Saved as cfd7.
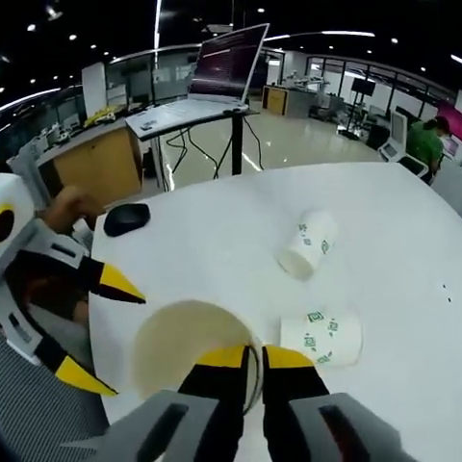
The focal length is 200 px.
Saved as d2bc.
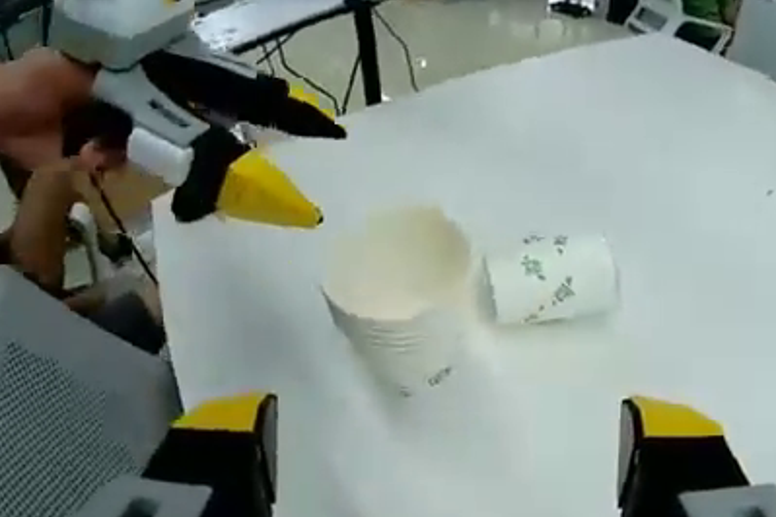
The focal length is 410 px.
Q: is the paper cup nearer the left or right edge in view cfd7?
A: Right.
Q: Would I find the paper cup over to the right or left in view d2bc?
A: Right.
